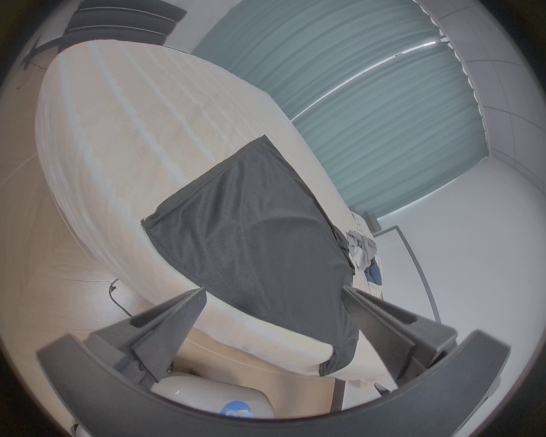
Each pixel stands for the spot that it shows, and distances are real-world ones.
> Q: distance between the spot at pixel 246,270 and the spot at pixel 303,216?
242 mm
> What's the camera depth reading for the spot at pixel 326,346?
239 mm
> As seen in the photo, which lies farther from the camera: the spot at pixel 381,265 or the spot at pixel 303,216?
the spot at pixel 381,265
> From where this photo was taken, how far away is the spot at pixel 261,117?
535 mm
> Could you figure out which of the spot at pixel 307,154 and the spot at pixel 377,154 is farther away?
the spot at pixel 377,154
> What's the depth to the spot at pixel 246,270?
174 mm
